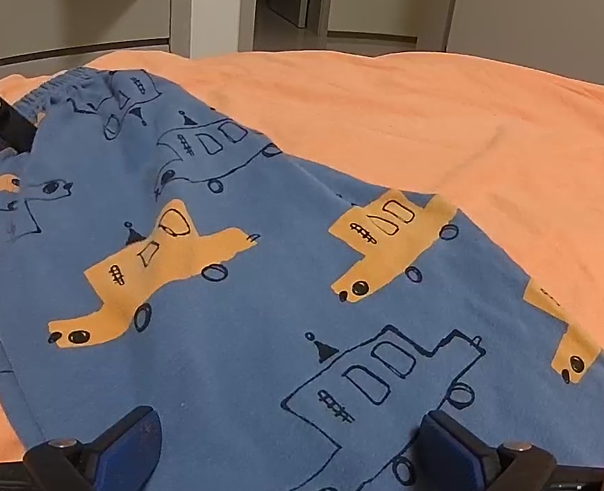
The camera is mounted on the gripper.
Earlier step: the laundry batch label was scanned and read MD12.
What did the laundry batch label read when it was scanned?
The laundry batch label read MD12.
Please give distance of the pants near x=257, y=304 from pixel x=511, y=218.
Around 16.0 centimetres.
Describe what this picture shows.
A blue garment with an elastic waistband and a print of cartoon cars lies on an orange cloth, with gripper fingers at the bottom edge.
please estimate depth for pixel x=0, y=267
Around 19.8 centimetres.
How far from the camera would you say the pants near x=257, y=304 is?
Around 19.0 centimetres.
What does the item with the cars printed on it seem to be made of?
It seems to be made of soft fabric.
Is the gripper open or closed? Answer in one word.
Open
